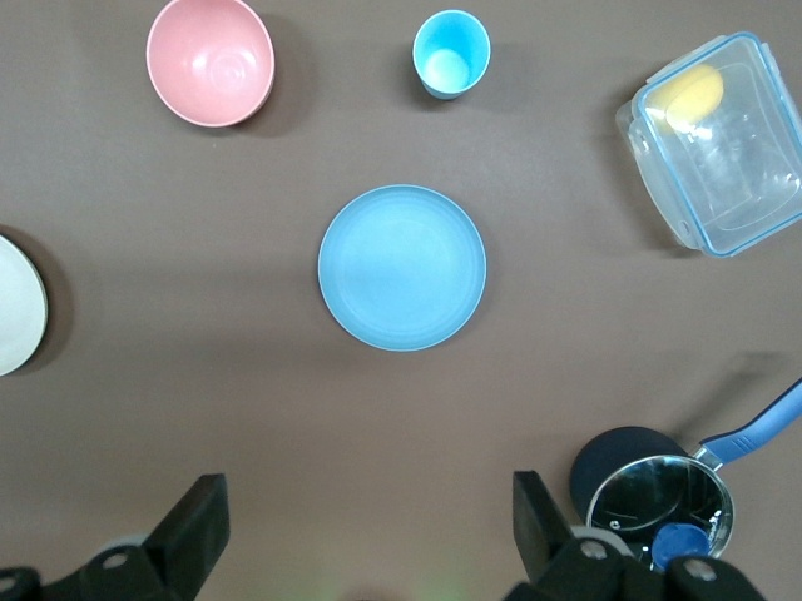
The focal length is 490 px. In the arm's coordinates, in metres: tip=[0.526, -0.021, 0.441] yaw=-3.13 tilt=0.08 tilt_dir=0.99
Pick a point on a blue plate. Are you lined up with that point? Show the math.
Blue plate: at (402, 266)
Spot straight below the gripper: (408, 285)
Gap right in the picture ≈ -0.007 m
Gap up in the picture ≈ 0.024 m
Picture right, in the arm's axes = (cos(yaw), sin(yaw)) = (cos(-3.13), sin(-3.13)) = (-1.000, -0.012)
Picture up, in the arm's axes = (-sin(yaw), cos(yaw)) = (0.012, -1.000)
Move = gap right * picture right + gap up * picture up = -0.007 * (-1.000, -0.012) + 0.024 * (0.012, -1.000) = (0.007, -0.024) m
Target = tip + move = (0.526, -0.021) + (0.007, -0.024) = (0.533, -0.045) m
Distance to move = sqrt(0.007^2 + (-0.024)^2) = 0.025 m
Lined up (within 0.02 m)? 0.025 >= 0.02, so no
